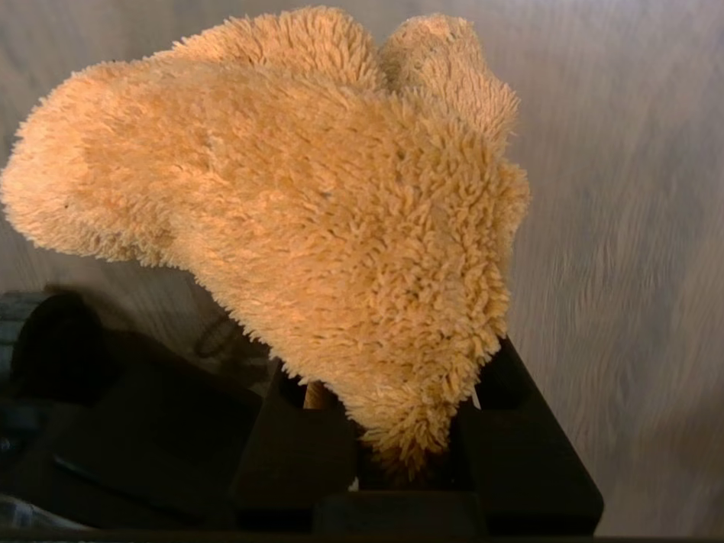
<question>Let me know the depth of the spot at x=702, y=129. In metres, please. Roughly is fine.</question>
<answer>The camera is 0.39 metres from the spot at x=702, y=129.</answer>
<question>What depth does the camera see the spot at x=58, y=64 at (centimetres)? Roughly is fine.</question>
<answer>The camera is 36 centimetres from the spot at x=58, y=64.</answer>
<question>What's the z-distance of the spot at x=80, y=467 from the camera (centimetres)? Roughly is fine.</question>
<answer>Its depth is about 32 centimetres.</answer>
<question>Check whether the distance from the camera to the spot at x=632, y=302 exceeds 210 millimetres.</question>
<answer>Yes</answer>
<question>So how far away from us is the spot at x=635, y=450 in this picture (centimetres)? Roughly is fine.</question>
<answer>61 centimetres, roughly.</answer>
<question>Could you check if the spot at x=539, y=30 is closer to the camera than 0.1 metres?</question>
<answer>No</answer>
